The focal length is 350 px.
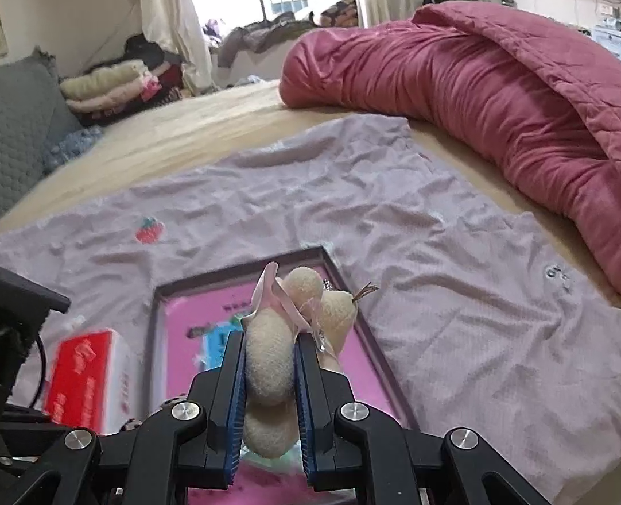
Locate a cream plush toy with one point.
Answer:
(274, 357)

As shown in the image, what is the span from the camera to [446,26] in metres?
0.729

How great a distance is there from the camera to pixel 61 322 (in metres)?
0.426

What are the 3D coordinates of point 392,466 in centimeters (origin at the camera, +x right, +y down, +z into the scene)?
(1.8, 4.4, 6.2)

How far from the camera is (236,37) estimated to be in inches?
98.72

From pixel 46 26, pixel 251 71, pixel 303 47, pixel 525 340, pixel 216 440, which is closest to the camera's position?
pixel 216 440

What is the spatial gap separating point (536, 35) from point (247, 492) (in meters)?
0.743

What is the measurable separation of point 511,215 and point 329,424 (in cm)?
46.0

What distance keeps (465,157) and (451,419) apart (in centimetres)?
59.2

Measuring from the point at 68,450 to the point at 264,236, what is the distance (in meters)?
0.485

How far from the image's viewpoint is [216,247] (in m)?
0.521

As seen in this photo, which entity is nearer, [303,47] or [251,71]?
[303,47]

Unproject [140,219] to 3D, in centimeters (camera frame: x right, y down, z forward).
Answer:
(-32.8, -6.5, 63.0)

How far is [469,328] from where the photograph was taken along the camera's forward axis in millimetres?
333

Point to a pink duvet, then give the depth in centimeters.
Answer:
(509, 116), 50.2 centimeters

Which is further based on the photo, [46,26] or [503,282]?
[46,26]

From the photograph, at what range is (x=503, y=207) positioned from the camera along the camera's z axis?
0.528 m

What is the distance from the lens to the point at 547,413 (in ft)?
0.792

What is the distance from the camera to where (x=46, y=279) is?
525mm
